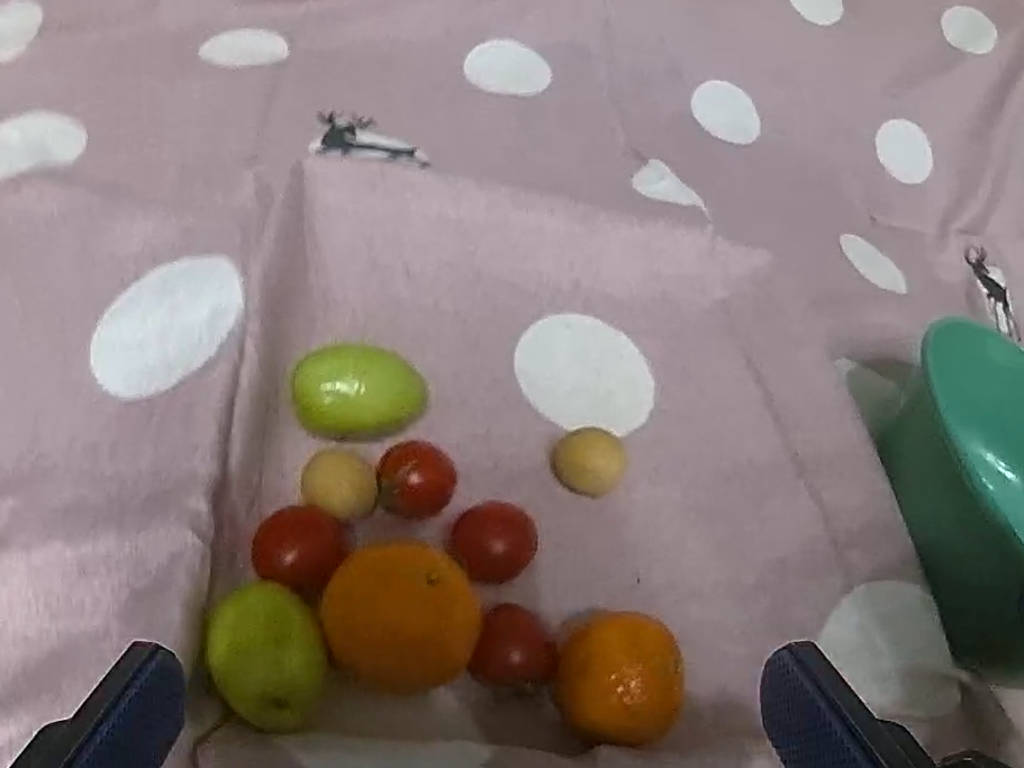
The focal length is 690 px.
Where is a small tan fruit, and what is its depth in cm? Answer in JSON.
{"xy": [585, 461], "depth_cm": 26.0}
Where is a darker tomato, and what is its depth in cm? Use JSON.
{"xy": [416, 476], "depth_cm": 23.2}
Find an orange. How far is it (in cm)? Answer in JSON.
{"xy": [398, 613], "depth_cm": 18.1}
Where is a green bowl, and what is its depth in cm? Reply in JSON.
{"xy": [1009, 481], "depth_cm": 34.2}
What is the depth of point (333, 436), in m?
0.25
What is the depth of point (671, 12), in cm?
51.3
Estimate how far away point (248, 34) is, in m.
0.45
